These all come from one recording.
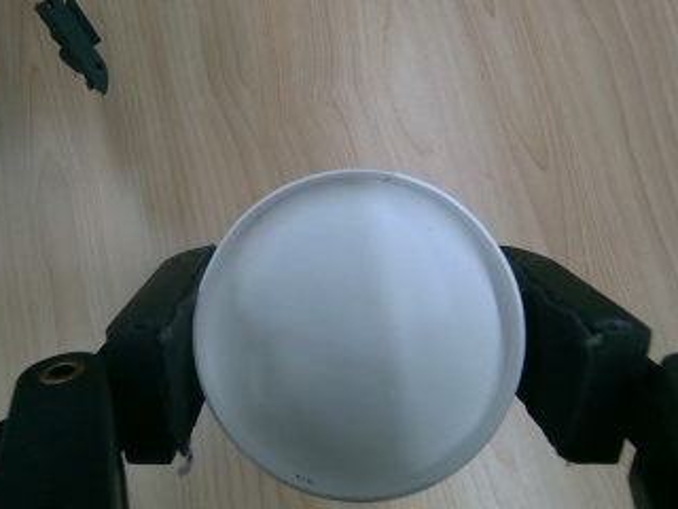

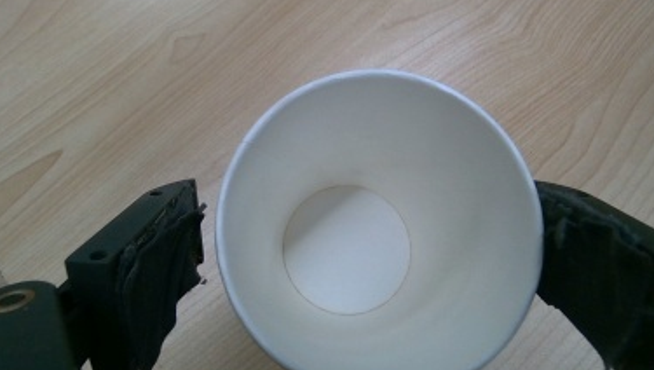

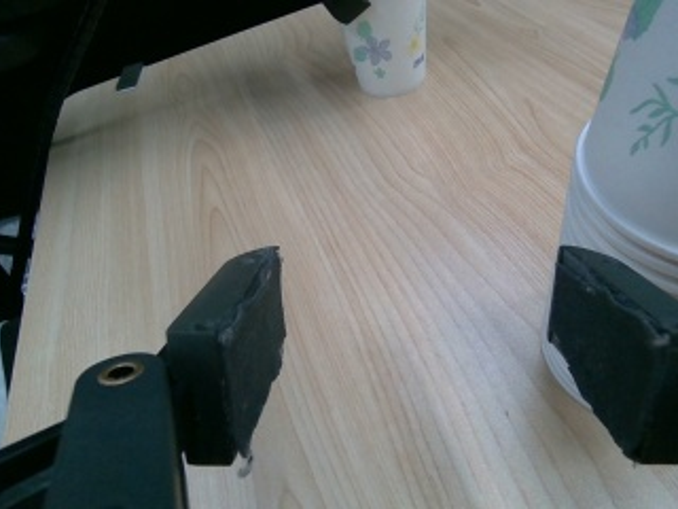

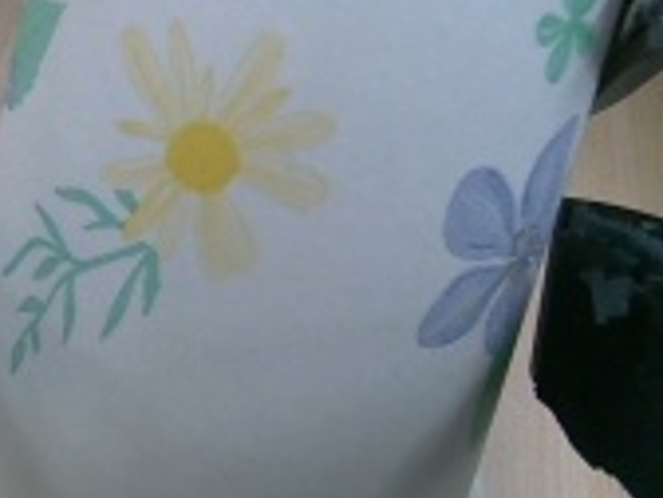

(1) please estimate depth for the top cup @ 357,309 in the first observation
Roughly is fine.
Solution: 0.08 meters
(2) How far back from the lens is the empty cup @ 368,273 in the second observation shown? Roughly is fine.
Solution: 0.16 meters
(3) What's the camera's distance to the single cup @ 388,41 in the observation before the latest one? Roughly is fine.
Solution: 0.31 meters
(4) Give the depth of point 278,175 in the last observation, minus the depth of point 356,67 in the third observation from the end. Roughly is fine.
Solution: -0.11 meters
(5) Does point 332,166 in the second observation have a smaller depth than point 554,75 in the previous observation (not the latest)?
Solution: Yes
